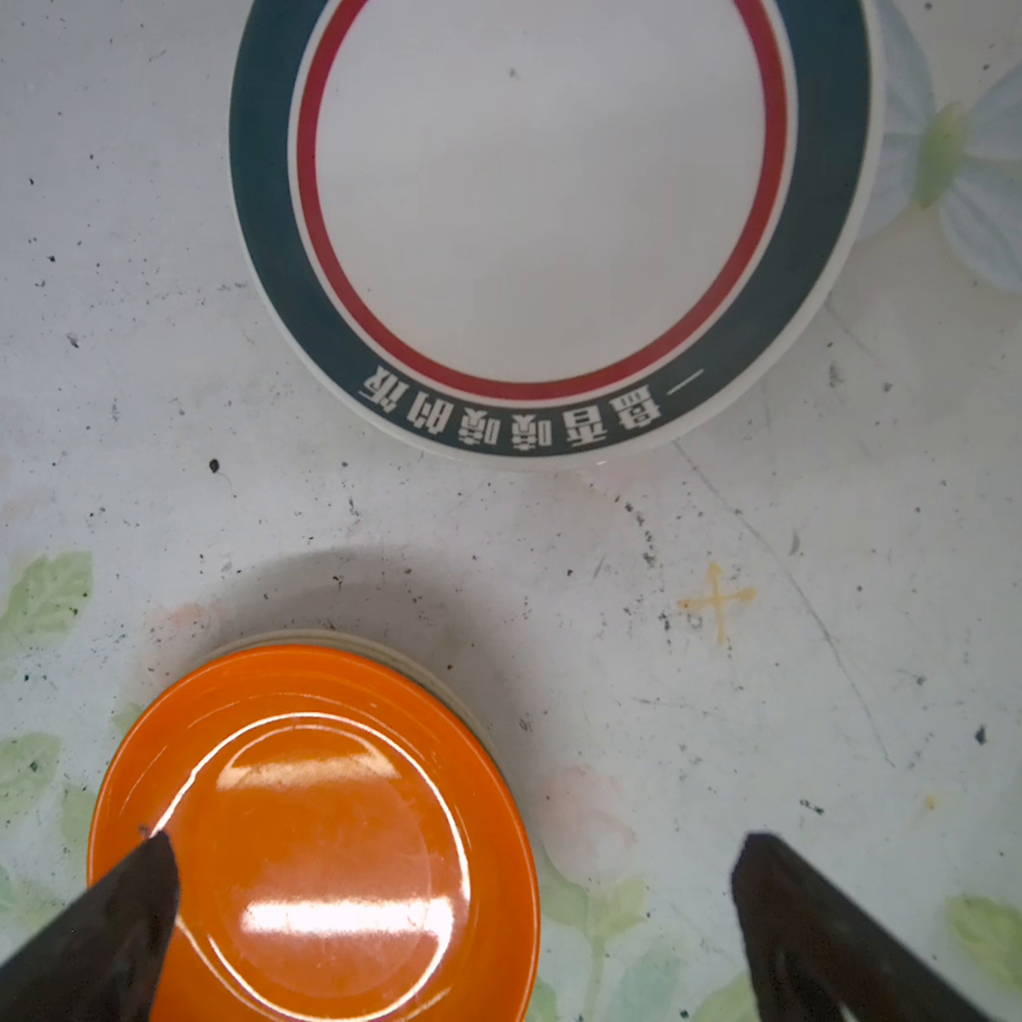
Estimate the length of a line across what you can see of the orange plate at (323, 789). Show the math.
Real size ≈ 14.6 cm
Edge pixels: (91, 833), (525, 833)
Size in pixels = 525 - 91 = 434 px
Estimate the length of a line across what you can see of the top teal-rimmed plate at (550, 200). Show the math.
Real size ≈ 17.0 cm
Edge pixels: (242, 233), (854, 233)
Size in pixels = 854 - 242 = 612 px
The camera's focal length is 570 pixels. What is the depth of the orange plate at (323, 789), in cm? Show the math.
Distance from the camera = focal length × real size / size in pixels = 570 × 14.6 / 434 = 19.2 cm
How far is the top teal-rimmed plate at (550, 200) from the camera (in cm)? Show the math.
Distance from the camera = focal length × real size / size in pixels = 570 × 17.0 / 612 = 15.8 cm
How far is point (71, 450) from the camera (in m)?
0.223
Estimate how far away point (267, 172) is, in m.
0.172
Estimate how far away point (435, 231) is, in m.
0.177
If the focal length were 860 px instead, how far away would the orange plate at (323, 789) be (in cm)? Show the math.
Distance from the camera = focal length × real size / size in pixels = 860 × 14.6 / 434 = 28.9 cm
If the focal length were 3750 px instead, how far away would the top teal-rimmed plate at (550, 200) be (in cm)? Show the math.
Distance from the camera = focal length × real size / size in pixels = 3750 × 17.0 / 612 = 104.2 cm
